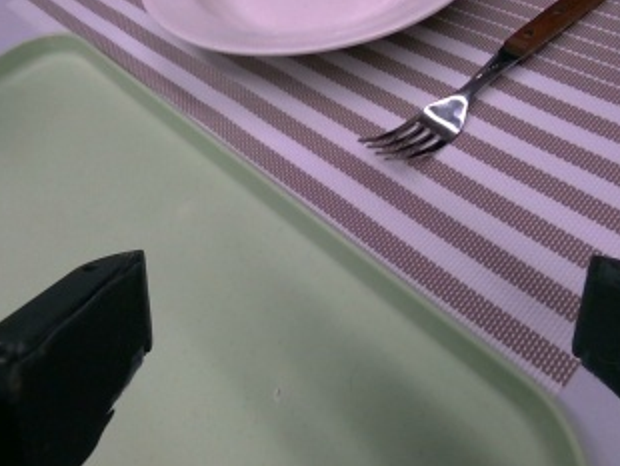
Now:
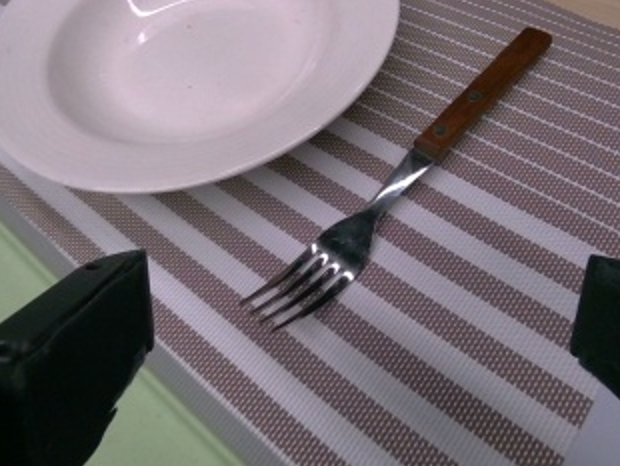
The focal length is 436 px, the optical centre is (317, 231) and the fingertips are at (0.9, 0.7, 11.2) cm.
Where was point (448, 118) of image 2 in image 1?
[531, 24]
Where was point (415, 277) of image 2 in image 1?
[503, 143]
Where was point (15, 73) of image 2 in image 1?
out of view
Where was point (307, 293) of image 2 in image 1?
[405, 150]
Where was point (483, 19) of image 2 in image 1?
out of view
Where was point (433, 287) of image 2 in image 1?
[519, 150]
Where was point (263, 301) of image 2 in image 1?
[365, 154]
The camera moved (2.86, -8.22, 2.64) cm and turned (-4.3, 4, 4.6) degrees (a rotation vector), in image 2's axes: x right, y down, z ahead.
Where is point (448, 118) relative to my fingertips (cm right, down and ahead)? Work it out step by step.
Match in image 1: (531, 24)
Lens distortion: small
Without the rotation = (531, 24) rotated by (4.3, -4, -4.6) degrees = (484, -26)
Shift in y = -26 - 118 = -144 px
Pixels from centre = -26 - 231 = -257 px
Depth = (focal length * move down - pixels from centre * move ahead) / shift = (436 * (-8.22) - (-257) * 2.64) / (-144) = (-3583.92 - (-678.48)) / (-144) = -2905.44 / (-144) = 20.2 cm
Right of the camera = (x - centre x) * depth / focal length = (448 - 317) * 20.2 / 436 = 6.1 cm
Down from the camera = (y - centre y) * depth / focal length = (118 - 231) * 20.2 / 436 = -5.2 cm
From the fingertips = (right, down, depth) - fingertips = (6.1, -5.2, 20.2) - (0.9, 0.7, 11.2) = (5.2, -5.9, 9.0) cm
Would closing now pinch that exact spot? no
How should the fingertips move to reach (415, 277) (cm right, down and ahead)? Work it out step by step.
Match in image 1: (503, 143)
Lens distortion: small
Without the rotation = (503, 143) rotated by (4.3, -4, -4.6) degrees = (462, 98)
Shift in y = 98 - 277 = -179 px
Pixels from centre = 98 - 231 = -133 px
Depth = (focal length * move down - pixels from centre * move ahead) / shift = (436 * (-8.22) - (-133) * 2.64) / (-179) = (-3583.92 - (-351.12)) / (-179) = -3232.8 / (-179) = 18.1 cm
Right of the camera = (x - centre x) * depth / focal length = (415 - 317) * 18.1 / 436 = 4.1 cm
Down from the camera = (y - centre y) * depth / focal length = (277 - 231) * 18.1 / 436 = 1.9 cm
From the fingertips = (right, down, depth) - fingertips = (4.1, 1.9, 18.1) - (0.9, 0.7, 11.2) = (3.2, 1.2, 6.9) cm
Would closing now pinch that exact spot? no
